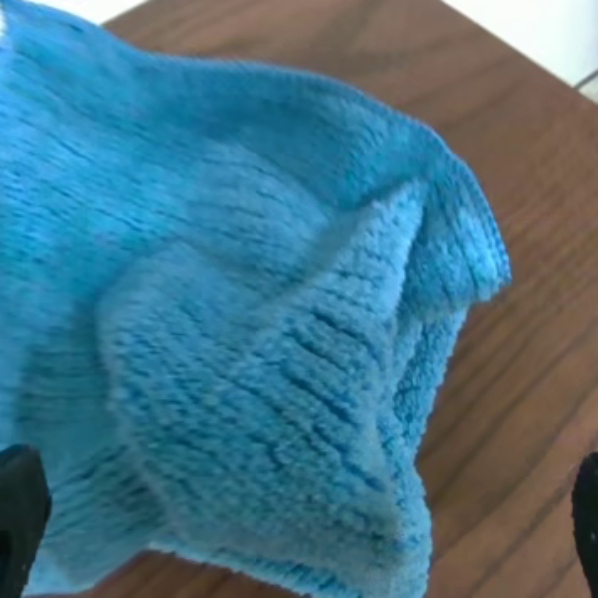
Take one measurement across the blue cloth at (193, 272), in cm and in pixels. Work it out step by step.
True span ≈ 13.4 cm
Opposite edges: (119, 564), (248, 63)
Span in pixels = sqrt((248 - 119)^2 + (564 - 63)^2) = 517 px
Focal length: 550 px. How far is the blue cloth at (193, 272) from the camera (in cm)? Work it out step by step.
Depth = focal length * true span / span in pixels = 550 * 13.4 / 517 = 14.3 cm
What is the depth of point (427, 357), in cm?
16.0
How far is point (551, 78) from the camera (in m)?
0.23
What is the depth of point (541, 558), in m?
0.15
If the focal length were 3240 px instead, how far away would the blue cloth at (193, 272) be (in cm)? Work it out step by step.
Depth = focal length * true span / span in pixels = 3240 * 13.4 / 517 = 84.0 cm
